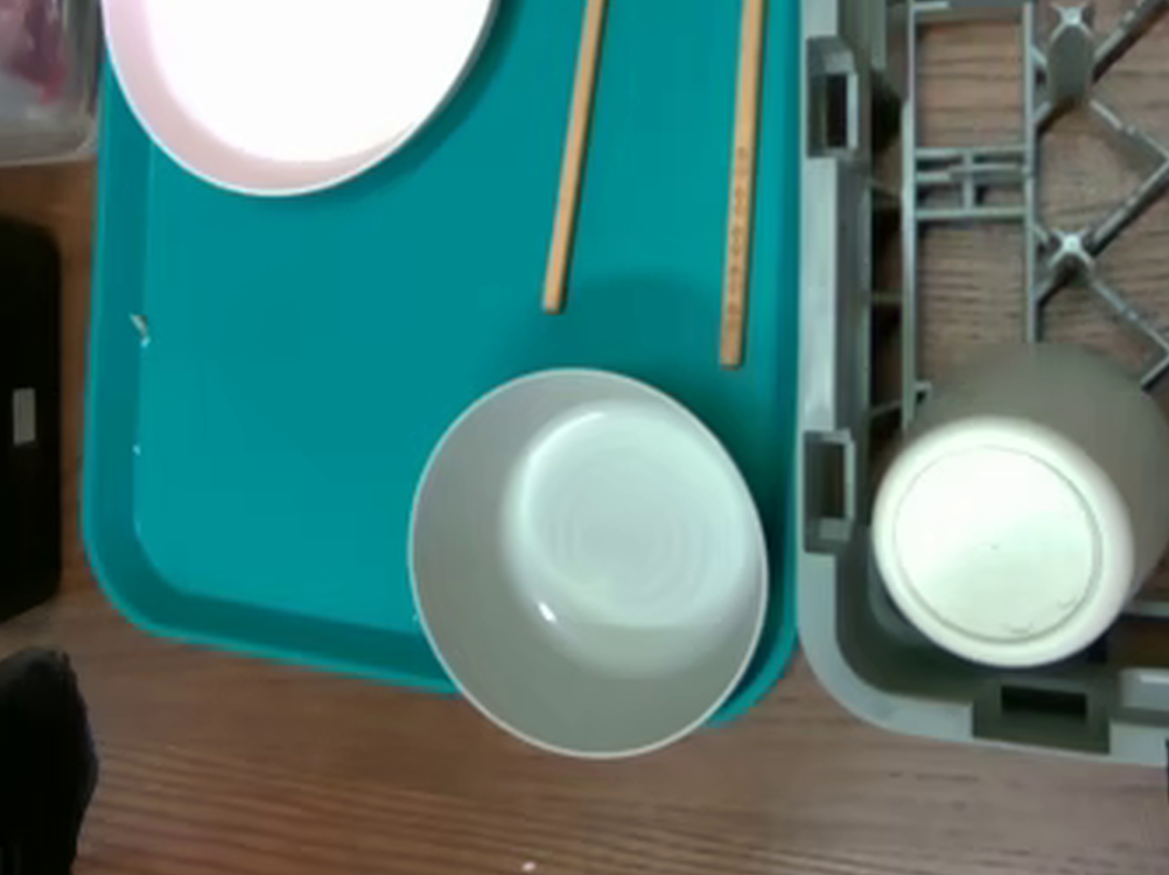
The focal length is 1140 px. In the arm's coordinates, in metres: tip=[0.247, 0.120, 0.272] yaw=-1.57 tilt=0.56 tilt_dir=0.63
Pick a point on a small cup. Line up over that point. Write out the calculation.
Small cup: at (1030, 495)
Going straight down, the gripper lands at: (893, 464)
Error right in the picture ≈ 0.029 m
Error up in the picture ≈ -0.004 m
Picture right, in the arm's axes = (cos(yaw), sin(yaw)) = (cos(-1.57), sin(-1.57)) = (0.001, -1.000)
Picture up, in the arm's axes = (-sin(yaw), cos(yaw)) = (1.000, 0.001)
Move = error right · picture right + error up · picture up = 0.029 · (0.001, -1.000) + (-0.004) · (1.000, 0.001) = (-0.004, -0.029) m
New position = tip + move = (0.247, 0.120) + (-0.004, -0.029) = (0.243, 0.091) m
Length of the move = √((-0.004)² + (-0.029)²) = 0.029 m
Lined up already (within 0.02 m)? 0.029 ≥ 0.02, so no
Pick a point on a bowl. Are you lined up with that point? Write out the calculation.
Bowl: at (586, 523)
Going straight down, the gripper lands at: (893, 464)
Error right in the picture ≈ -0.117 m
Error up in the picture ≈ -0.039 m
Picture right, in the arm's axes = (cos(yaw), sin(yaw)) = (cos(-1.57), sin(-1.57)) = (0.001, -1.000)
Picture up, in the arm's axes = (-sin(yaw), cos(yaw)) = (1.000, 0.001)
Move = error right · picture right + error up · picture up = -0.117 · (0.001, -1.000) + (-0.039) · (1.000, 0.001) = (-0.039, 0.117) m
New position = tip + move = (0.247, 0.120) + (-0.039, 0.117) = (0.208, 0.237) m
Length of the move = √((-0.039)² + 0.117²) = 0.123 m
Lined up (within 0.02 m)? 0.123 ≥ 0.02, so no
